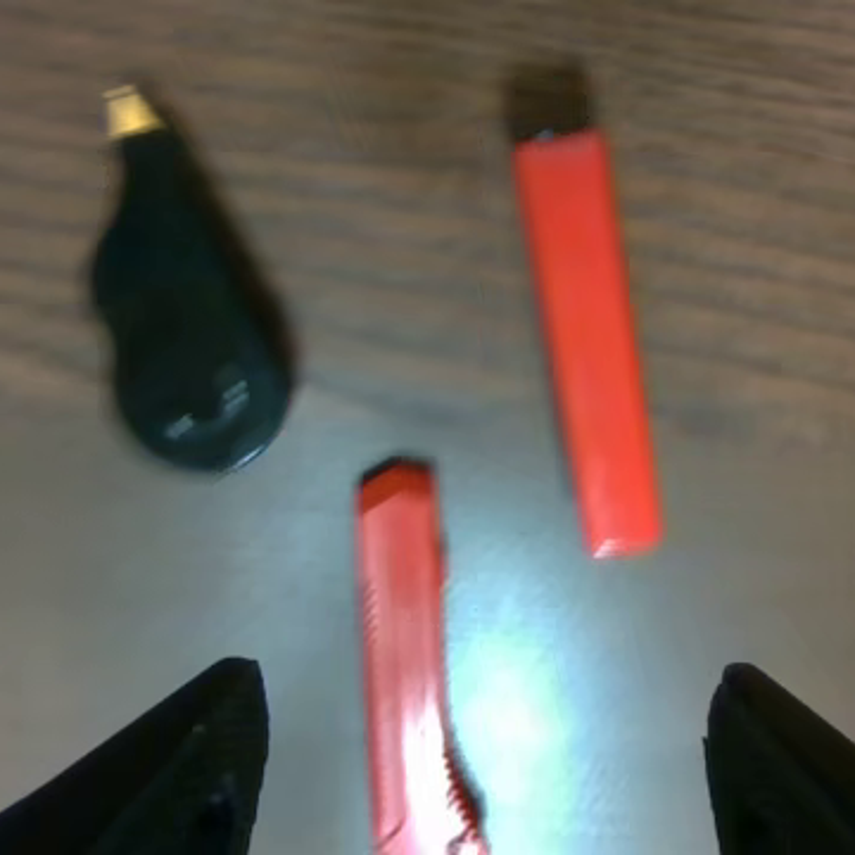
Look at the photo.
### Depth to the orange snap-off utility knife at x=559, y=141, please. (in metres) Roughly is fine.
0.18 m

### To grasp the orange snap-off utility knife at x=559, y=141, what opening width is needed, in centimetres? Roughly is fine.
2 cm

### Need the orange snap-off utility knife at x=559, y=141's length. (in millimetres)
125 mm

